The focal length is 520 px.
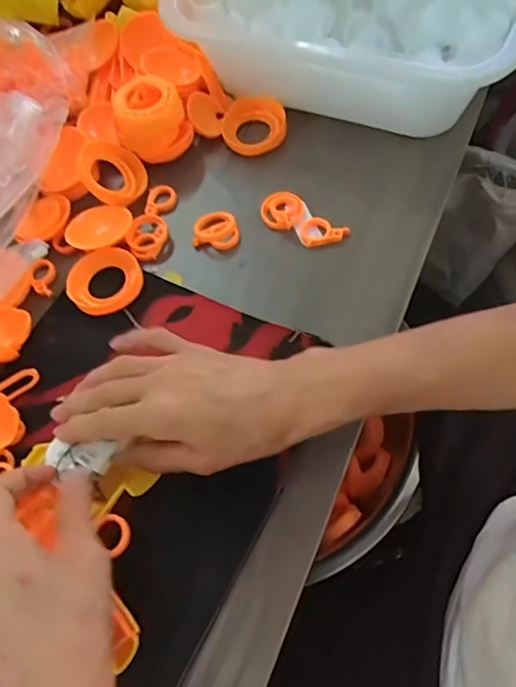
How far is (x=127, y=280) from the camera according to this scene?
16.40 inches

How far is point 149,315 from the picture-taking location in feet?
1.323

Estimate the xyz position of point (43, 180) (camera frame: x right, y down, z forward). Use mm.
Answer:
(-190, -145, 461)

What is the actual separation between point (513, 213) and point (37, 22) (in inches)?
21.73

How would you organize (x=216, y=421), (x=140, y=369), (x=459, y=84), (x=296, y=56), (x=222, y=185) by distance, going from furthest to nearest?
(x=222, y=185), (x=296, y=56), (x=459, y=84), (x=140, y=369), (x=216, y=421)

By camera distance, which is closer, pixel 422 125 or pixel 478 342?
pixel 478 342

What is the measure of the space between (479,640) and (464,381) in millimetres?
170

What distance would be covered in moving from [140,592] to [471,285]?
1.577 feet

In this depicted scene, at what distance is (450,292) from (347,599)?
36.9 cm

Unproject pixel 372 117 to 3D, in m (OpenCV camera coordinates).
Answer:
(0.097, -0.190, 0.438)

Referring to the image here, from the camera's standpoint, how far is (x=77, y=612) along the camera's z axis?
23.3 cm

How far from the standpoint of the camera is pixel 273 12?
420 mm

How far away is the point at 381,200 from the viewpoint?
434 millimetres

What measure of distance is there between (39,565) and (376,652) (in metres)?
0.315

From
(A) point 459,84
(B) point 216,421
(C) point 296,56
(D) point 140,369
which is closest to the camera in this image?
(B) point 216,421

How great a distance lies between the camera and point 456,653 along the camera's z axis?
1.140ft

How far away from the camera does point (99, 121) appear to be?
480mm

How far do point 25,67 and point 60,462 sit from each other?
373mm

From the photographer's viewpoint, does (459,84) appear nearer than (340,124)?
Yes

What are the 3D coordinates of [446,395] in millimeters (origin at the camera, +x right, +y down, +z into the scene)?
(110, 30, 305)

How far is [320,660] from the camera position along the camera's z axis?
429 millimetres

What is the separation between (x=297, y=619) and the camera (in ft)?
1.463

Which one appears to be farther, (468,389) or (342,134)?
(342,134)
